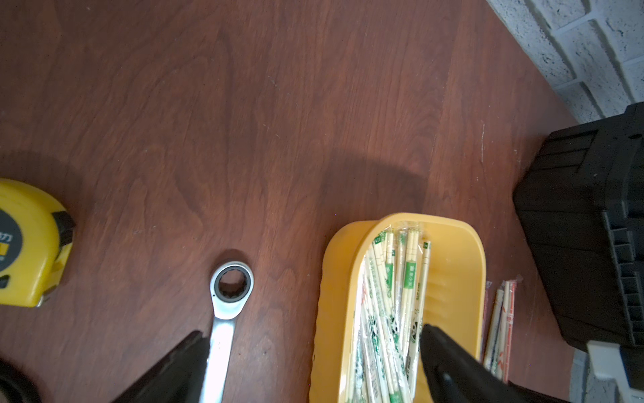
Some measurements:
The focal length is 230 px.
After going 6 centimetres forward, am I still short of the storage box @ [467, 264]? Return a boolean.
true

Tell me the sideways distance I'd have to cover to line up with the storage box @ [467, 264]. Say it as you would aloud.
sixteen centimetres to the right

